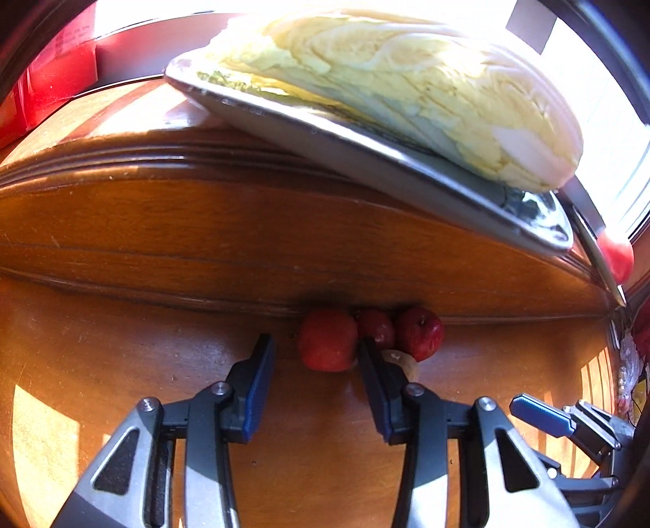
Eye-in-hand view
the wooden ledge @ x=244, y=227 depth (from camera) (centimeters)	8.4
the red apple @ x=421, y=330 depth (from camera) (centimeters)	12.5
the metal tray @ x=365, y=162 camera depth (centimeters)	2.9
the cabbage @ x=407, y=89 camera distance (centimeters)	4.8
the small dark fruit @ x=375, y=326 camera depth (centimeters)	12.8
